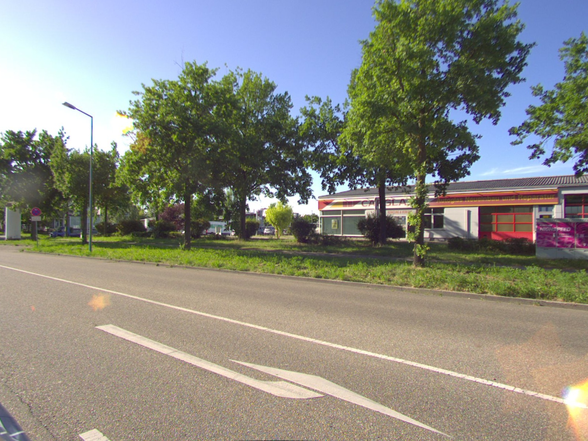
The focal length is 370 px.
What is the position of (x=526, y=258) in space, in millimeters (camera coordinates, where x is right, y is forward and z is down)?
(9849, 16065, 1576)

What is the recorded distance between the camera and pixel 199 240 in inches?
1330

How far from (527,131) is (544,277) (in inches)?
464

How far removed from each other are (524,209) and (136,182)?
2645 cm

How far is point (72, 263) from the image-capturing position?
17.5 m

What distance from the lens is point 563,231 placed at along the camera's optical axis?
1538 cm

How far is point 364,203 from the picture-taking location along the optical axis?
113 feet

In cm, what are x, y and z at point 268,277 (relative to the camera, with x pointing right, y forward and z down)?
(-90, 1264, 193)

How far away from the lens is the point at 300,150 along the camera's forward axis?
92.5ft

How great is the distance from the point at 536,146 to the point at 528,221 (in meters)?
12.4

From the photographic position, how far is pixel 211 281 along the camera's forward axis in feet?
37.1

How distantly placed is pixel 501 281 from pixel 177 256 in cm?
1367

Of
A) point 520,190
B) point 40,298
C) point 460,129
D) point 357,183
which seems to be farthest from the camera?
point 520,190

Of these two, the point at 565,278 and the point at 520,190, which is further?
the point at 520,190

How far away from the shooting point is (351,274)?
11649mm

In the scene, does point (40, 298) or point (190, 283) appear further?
point (190, 283)

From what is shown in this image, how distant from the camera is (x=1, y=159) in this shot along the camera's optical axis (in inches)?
1171

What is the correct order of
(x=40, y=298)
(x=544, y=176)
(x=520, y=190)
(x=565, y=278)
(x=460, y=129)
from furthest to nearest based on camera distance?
(x=544, y=176) > (x=520, y=190) > (x=460, y=129) > (x=565, y=278) > (x=40, y=298)

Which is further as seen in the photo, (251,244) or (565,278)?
(251,244)

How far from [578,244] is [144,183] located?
21160 mm

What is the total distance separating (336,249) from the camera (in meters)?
21.8

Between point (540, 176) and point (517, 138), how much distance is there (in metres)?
18.6

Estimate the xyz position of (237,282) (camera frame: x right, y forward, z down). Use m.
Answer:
(-1.76, 11.39, 1.88)
